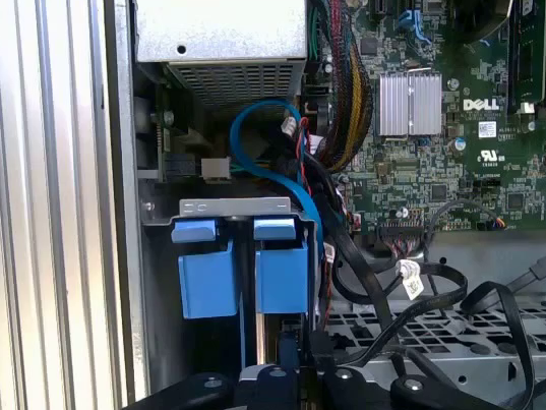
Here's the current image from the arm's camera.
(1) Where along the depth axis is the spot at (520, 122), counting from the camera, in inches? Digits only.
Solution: 11.5
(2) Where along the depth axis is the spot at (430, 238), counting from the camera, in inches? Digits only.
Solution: 11.4
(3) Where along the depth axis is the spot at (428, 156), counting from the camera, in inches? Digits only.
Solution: 11.5
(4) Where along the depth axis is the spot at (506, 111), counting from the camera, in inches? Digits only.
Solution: 11.5
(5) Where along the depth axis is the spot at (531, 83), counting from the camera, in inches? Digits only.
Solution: 10.7
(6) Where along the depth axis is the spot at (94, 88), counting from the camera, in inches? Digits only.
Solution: 12.4
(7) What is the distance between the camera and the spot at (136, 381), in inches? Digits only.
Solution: 6.0
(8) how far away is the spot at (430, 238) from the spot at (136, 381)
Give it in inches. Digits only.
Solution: 8.7
